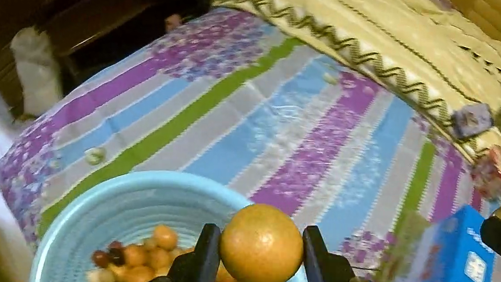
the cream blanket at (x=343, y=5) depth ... 739 mm
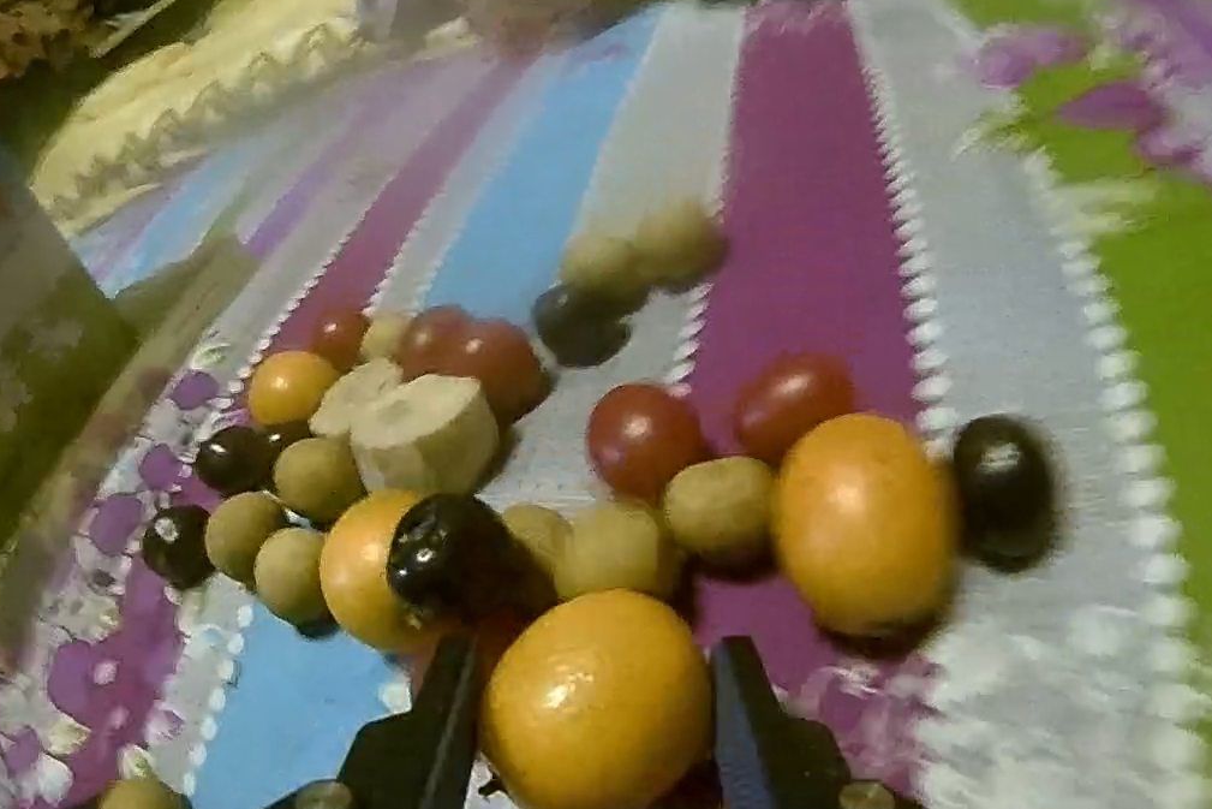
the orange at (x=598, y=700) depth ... 106 mm
